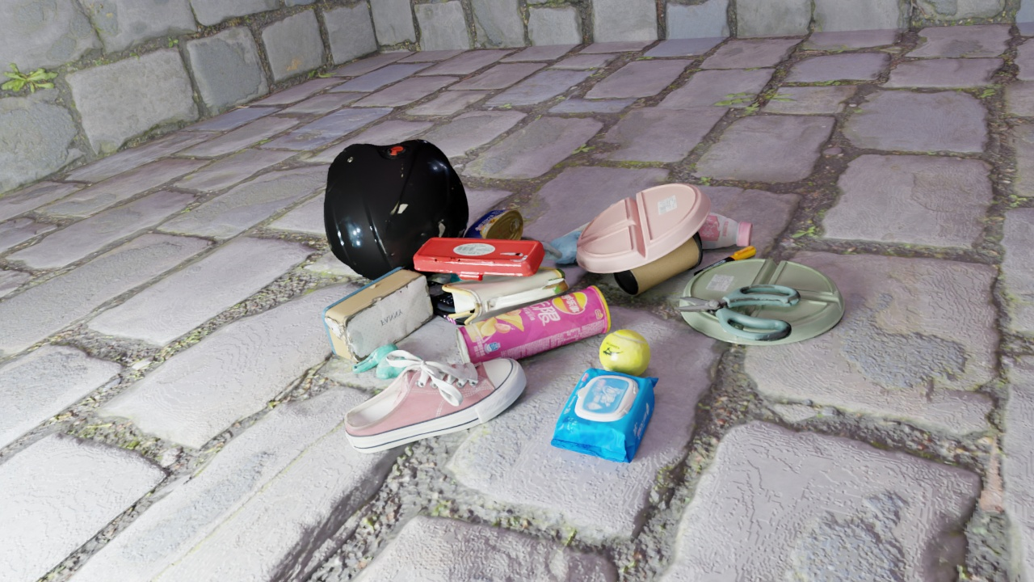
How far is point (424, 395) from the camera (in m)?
0.894
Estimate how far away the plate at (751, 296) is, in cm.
108.0
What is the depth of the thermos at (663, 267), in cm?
117.5
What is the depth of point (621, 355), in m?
0.932
